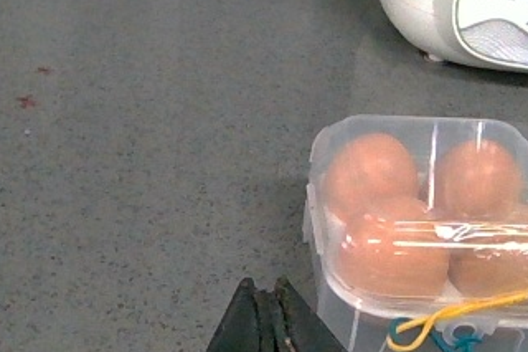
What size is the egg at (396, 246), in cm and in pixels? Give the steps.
Physical size ≈ 3.7 cm
Opposite edges: (341, 244), (448, 248)
Size in the image = √((448 − 341)² + (248 − 244)²) = 107 px
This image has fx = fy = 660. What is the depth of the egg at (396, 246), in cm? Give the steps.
Distance from the camera = focal length × physical size / size in the image = 660 × 3.7 / 107 = 22.8 cm
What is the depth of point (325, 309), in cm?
25.8
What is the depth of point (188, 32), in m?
0.546
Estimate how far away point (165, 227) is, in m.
0.321
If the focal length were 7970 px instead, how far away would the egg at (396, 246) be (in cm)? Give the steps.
Distance from the camera = focal length × physical size / size in the image = 7970 × 3.7 / 107 = 275.6 cm
